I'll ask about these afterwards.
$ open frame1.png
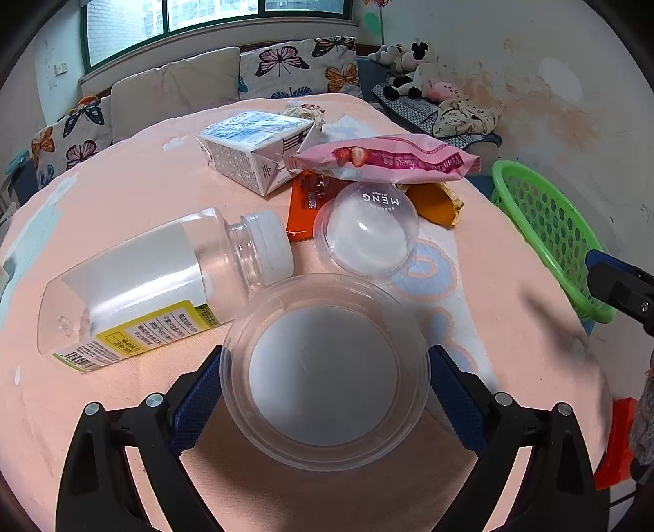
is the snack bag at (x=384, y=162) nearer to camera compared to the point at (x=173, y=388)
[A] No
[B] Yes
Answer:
[A]
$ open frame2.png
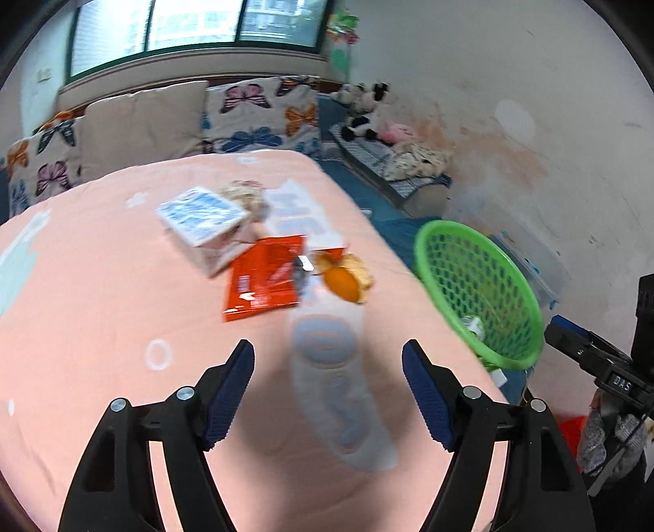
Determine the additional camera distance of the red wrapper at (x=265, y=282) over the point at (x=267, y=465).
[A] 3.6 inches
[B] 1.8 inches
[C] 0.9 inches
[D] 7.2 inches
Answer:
[A]
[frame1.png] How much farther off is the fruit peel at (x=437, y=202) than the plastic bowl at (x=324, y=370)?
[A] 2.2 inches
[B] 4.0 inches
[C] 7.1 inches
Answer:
[A]
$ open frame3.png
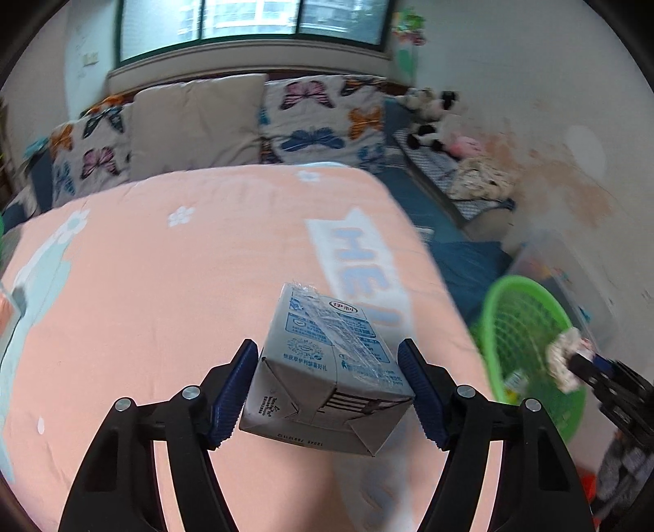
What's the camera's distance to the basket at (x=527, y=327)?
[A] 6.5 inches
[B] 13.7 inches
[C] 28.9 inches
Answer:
[B]
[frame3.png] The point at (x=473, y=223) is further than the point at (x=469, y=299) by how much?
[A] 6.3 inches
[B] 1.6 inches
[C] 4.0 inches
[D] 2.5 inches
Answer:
[A]
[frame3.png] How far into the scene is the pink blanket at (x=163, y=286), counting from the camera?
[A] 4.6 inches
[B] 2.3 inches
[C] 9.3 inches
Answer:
[C]
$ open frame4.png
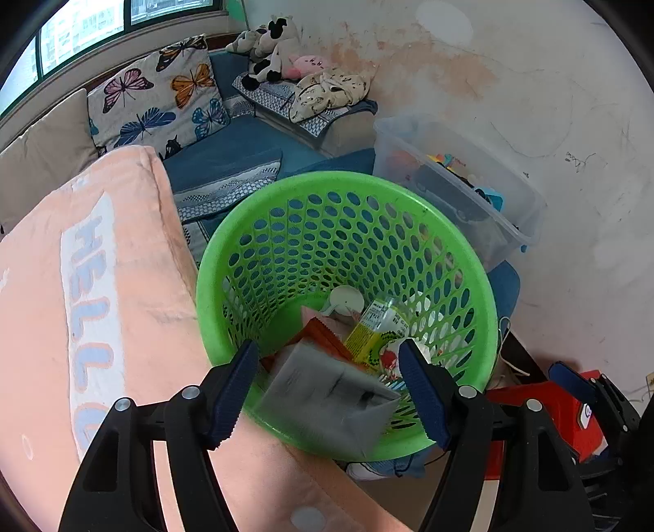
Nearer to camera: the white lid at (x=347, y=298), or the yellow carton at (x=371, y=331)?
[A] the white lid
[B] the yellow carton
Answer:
[B]
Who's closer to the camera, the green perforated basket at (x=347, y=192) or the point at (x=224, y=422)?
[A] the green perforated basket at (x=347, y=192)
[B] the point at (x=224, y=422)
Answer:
[B]
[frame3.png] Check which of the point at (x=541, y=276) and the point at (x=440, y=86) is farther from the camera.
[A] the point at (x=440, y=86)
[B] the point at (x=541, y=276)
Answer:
[A]
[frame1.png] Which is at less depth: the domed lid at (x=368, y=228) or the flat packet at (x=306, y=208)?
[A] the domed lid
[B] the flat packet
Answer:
[A]
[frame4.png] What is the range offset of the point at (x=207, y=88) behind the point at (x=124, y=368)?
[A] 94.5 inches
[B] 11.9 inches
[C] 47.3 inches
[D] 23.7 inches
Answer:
[D]
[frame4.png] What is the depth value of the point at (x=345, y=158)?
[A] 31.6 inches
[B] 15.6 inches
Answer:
[A]
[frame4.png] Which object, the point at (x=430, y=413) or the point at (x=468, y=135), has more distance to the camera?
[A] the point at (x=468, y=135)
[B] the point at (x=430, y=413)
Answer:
[A]
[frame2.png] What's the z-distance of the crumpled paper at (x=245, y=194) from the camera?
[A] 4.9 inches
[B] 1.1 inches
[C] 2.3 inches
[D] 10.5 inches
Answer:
[D]
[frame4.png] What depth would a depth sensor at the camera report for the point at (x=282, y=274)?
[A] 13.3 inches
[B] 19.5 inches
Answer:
[A]
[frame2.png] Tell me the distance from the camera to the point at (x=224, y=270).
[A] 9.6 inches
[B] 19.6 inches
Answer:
[A]
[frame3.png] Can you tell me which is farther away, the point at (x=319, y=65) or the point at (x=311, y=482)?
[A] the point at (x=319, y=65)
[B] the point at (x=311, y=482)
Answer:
[A]
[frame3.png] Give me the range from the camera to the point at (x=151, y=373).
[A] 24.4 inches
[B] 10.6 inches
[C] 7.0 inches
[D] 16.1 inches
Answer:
[C]
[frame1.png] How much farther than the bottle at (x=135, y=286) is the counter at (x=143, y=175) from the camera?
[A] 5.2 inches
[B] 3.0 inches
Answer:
[A]
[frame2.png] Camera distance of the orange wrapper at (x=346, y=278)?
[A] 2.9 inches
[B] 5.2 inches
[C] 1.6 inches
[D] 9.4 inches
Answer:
[D]
